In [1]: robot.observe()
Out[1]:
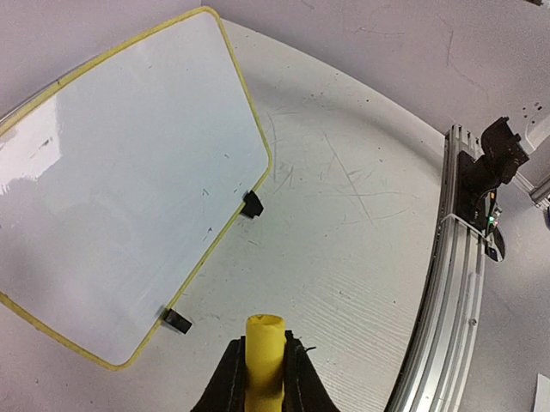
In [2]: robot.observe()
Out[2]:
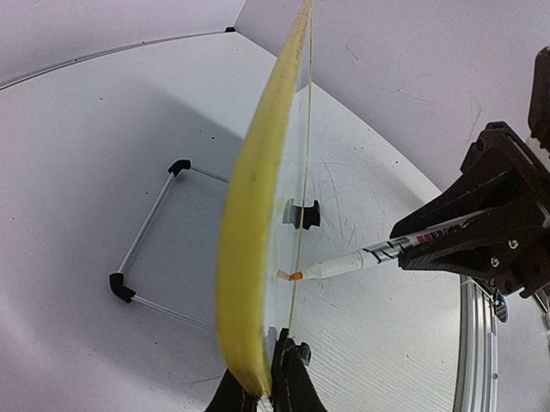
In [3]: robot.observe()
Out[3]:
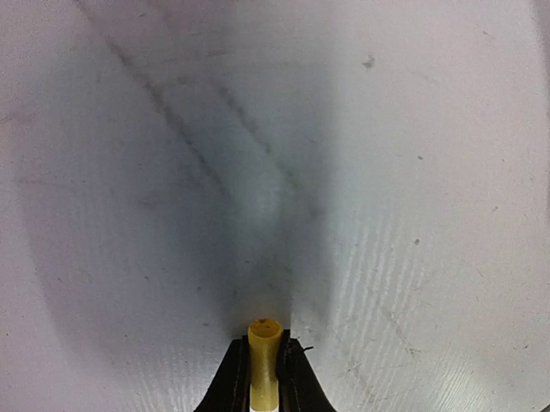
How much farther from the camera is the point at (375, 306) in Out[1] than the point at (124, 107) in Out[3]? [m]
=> 0.251 metres.
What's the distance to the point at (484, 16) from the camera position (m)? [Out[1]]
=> 0.391 metres.
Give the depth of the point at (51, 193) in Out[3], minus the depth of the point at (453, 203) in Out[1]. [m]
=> -0.367 metres.
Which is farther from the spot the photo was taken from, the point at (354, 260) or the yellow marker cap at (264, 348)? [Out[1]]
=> The point at (354, 260).
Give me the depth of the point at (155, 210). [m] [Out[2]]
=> 0.266 metres.
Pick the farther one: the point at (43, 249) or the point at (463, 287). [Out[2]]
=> The point at (463, 287).
